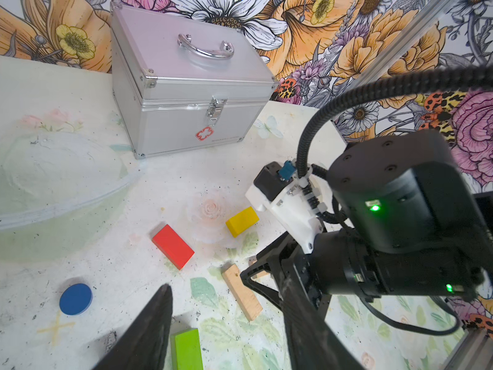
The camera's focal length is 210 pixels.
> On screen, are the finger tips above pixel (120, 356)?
Yes.
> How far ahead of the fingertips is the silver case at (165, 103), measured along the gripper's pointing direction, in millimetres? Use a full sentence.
The remaining forward travel before the fingers are even with the silver case at (165, 103) is 252 millimetres.
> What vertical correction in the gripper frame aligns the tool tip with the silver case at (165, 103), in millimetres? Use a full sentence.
The up/down offset of the silver case at (165, 103) from the tool axis, in the gripper's frame, is 43 millimetres up.
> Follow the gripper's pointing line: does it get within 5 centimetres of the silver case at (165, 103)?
no
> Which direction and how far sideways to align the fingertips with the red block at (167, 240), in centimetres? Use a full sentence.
Laterally, the red block at (167, 240) lies away from the gripper tips by 8.9 centimetres to the left.
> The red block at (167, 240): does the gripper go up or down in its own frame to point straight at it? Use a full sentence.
For pointing at the red block at (167, 240), the required vertical shift in the tool frame is down.
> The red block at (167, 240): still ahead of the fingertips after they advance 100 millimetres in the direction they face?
yes
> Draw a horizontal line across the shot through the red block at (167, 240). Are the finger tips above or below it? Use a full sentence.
The finger tips appear below the red block at (167, 240) in the shot.
